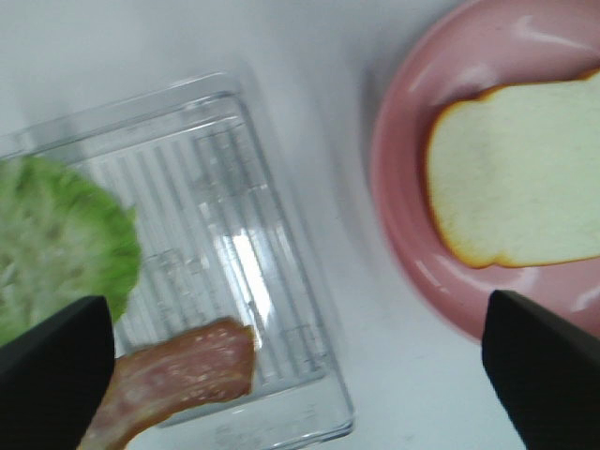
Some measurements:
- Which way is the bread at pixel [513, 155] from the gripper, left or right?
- That's right.
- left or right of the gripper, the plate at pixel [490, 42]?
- Easy: right.
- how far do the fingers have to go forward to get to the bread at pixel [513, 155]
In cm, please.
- About 14.1 centimeters.
